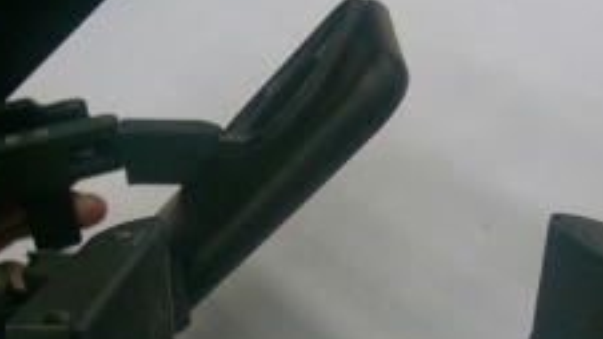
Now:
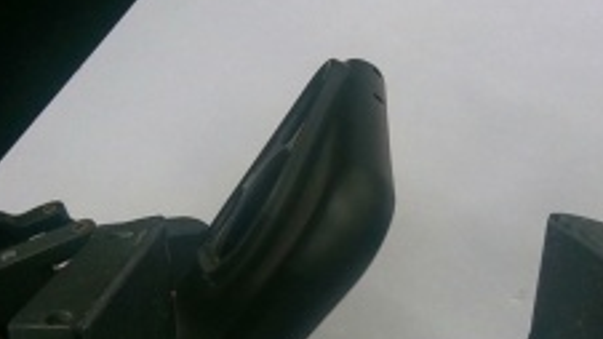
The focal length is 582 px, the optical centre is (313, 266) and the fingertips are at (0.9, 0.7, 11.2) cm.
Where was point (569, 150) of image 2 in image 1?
[532, 107]
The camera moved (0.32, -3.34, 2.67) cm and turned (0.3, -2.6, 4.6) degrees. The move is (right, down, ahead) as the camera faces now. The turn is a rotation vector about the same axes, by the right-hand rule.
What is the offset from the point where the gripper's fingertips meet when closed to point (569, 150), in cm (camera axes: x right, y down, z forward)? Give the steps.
Match in image 1: (532, 107)
Lens distortion: small
Corrected for the turn = (532, 107) rotated by (-0.3, 2.6, -4.6) degrees = (549, 89)
Shift in y = 89 - 150 = -61 px
Pixels from centre = 89 - 266 = -177 px
Depth = (focal length · move down - pixels from centre · move ahead) / shift = (582 · (-3.34) - (-177) · 2.67) / (-61) = (-1943.88 - (-472.59)) / (-61) = -1471.29 / (-61) = 24.1 cm
Right of the camera = (x - centre x) · depth / focal length = (569 - 313) · 24.1 / 582 = 10.6 cm
Down from the camera = (y - centre y) · depth / focal length = (150 - 266) · 24.1 / 582 = -4.8 cm
Offset = (right, down, depth) - fingertips = (10.6, -4.8, 24.1) - (0.9, 0.7, 11.2) = (9.7, -5.5, 12.9) cm
Between the fingers? no
